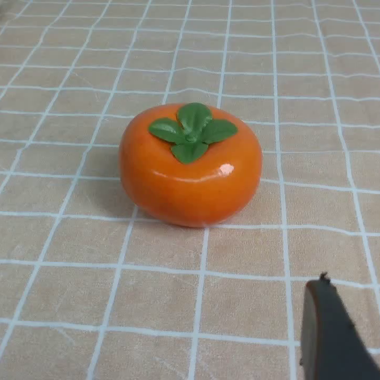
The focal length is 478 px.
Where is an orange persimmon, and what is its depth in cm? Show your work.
Position in the image: (190, 163)
Edge pixels: (119, 165), (261, 165)
Apparent size = 261 − 119 = 142 px
Real size ≈ 8.4 cm
Depth = focal length × real size ÷ apparent size = 478 × 8.4 ÷ 142 = 28.3 cm
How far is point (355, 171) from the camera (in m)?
0.34
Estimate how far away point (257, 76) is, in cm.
44.4
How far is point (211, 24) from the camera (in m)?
0.53
